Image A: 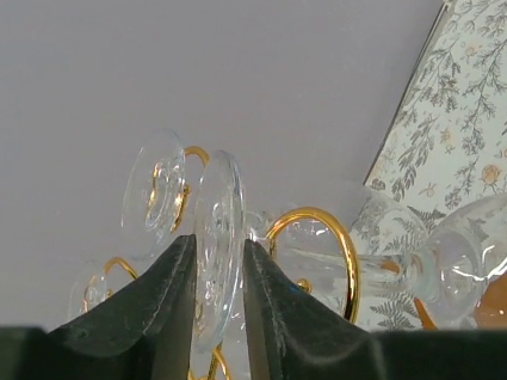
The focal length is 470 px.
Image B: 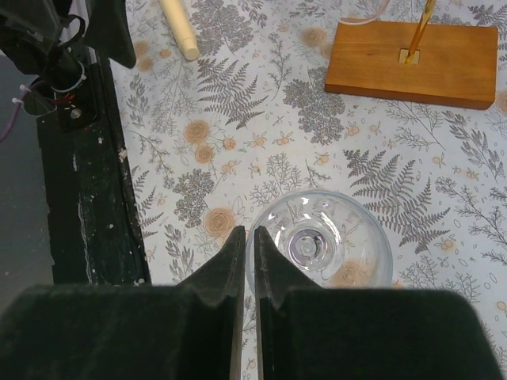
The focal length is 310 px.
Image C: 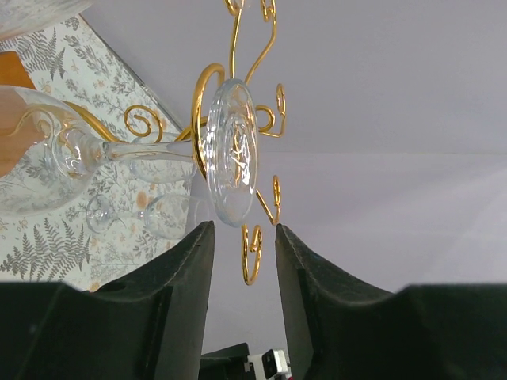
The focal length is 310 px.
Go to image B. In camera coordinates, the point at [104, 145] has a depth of 49 centimeters.
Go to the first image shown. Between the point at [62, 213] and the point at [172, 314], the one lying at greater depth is the point at [62, 213].
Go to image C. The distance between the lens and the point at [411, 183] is 86 centimeters.
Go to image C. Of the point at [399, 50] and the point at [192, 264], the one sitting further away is the point at [399, 50].
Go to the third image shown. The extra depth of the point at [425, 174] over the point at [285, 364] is 31 centimeters.
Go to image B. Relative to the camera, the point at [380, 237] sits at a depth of 37 centimeters.
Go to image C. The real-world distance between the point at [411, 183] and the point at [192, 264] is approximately 90 centimeters.
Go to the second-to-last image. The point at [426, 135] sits 40 centimeters from the camera.
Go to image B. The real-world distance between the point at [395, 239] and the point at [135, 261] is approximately 34 centimeters.
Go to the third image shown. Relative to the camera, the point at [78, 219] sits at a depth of 50 centimeters.
